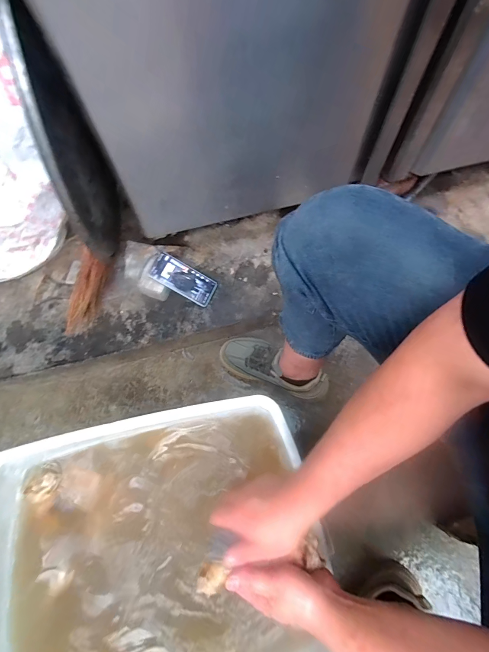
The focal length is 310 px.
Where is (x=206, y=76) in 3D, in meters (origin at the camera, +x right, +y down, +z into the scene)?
(-0.063, -0.410, 0.514)

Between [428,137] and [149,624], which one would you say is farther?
[428,137]

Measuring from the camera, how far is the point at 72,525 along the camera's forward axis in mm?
548

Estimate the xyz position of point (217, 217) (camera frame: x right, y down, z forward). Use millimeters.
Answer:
(-63, -251, 726)

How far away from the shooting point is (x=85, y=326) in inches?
32.06

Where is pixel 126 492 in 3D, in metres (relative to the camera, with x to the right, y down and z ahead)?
(-0.204, 0.287, 0.540)

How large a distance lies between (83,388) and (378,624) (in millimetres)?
777

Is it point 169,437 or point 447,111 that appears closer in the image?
point 169,437

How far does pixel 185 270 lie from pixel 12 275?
460mm

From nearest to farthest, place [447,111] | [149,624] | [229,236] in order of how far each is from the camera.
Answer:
[149,624]
[447,111]
[229,236]

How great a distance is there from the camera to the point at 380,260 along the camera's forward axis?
1.186 ft

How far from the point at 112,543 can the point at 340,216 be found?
1.959 feet

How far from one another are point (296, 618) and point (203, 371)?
57.2 cm

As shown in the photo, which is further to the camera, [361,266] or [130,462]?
[130,462]

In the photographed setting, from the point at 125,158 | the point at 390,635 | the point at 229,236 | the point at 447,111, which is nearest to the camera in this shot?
the point at 390,635

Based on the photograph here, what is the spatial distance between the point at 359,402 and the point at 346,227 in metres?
0.197

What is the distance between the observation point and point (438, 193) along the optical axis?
0.933 m

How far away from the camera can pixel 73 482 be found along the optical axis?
55.8 cm

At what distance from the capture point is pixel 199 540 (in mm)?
525

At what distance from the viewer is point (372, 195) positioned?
37.1 centimetres

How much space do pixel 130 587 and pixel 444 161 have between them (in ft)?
3.567

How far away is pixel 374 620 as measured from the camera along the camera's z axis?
326mm

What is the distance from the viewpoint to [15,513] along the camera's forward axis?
1.711 feet
